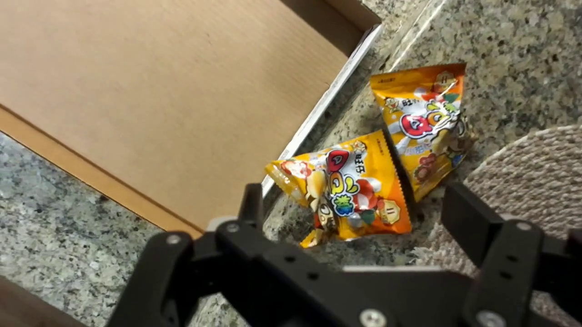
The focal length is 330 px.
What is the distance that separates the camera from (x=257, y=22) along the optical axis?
393 millimetres

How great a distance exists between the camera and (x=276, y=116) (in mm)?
402

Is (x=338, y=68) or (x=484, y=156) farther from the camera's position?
(x=338, y=68)

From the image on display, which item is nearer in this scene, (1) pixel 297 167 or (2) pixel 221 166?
(1) pixel 297 167

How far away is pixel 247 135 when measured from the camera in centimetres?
39.8

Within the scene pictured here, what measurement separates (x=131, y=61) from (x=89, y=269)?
239 mm

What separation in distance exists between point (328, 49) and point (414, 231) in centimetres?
23.6

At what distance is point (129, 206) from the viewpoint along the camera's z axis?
1.132 feet

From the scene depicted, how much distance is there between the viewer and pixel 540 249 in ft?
0.341

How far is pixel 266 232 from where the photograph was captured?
299 mm

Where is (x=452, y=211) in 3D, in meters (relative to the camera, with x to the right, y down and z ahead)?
(0.073, 0.022, 0.153)

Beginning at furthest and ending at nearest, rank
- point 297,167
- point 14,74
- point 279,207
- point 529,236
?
point 14,74, point 279,207, point 297,167, point 529,236

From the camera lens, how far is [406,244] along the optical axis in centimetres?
31.4

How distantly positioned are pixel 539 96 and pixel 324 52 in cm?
23.1

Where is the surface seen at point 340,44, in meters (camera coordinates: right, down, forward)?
(0.059, -0.148, 0.410)

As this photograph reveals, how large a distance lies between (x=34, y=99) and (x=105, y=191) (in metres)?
0.131

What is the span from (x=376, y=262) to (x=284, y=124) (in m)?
0.190

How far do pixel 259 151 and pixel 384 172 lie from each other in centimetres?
16.5

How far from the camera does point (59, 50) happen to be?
0.361 meters

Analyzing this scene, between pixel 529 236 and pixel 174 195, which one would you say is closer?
pixel 529 236

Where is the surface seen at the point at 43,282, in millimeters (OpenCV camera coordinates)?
(-275, 131, 368)

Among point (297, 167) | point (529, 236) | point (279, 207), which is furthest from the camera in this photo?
point (279, 207)

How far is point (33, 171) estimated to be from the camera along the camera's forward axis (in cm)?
36.4
